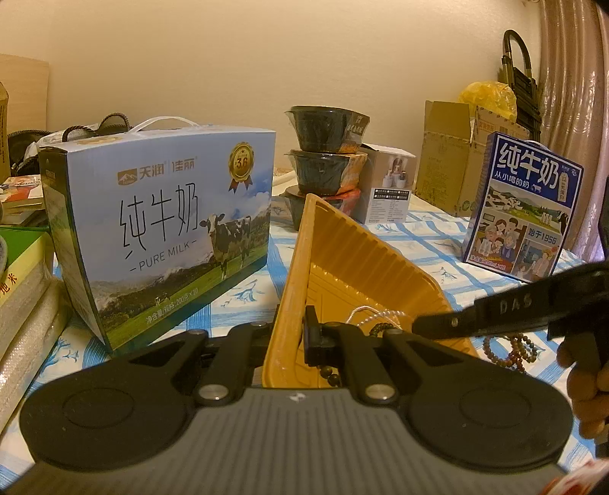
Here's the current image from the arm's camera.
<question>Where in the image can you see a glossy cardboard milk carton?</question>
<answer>(160,229)</answer>
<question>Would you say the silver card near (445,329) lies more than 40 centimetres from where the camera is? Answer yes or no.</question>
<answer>can't see any silver card</answer>
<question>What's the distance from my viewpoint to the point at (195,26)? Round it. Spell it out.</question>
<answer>eighty-five centimetres</answer>
